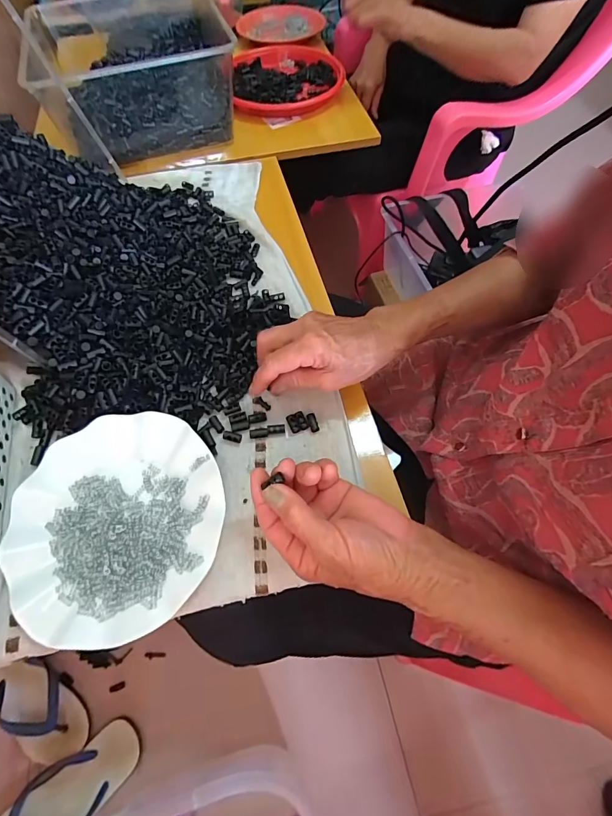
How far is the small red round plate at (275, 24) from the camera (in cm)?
91.9
